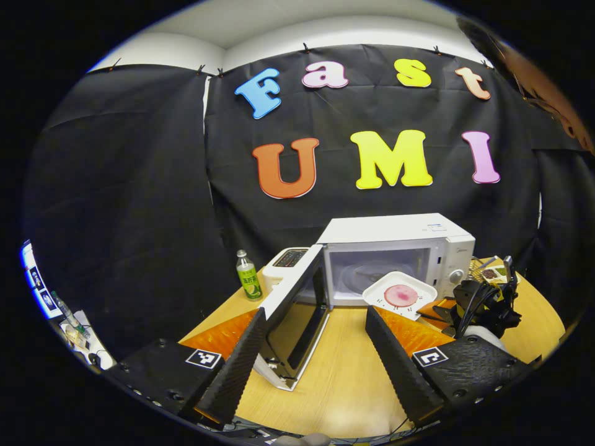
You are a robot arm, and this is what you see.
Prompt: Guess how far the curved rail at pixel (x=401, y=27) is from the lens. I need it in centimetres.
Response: I can't find the curved rail in this picture.

Prompt: Give me the range from the camera to the white box-shaped microwave oven at pixel (x=398, y=248). I need it in centimetres.
Response: Somewhere near 41.3 cm.

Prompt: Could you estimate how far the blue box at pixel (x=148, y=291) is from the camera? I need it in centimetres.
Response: I can't tell, because I don't see any blue box.

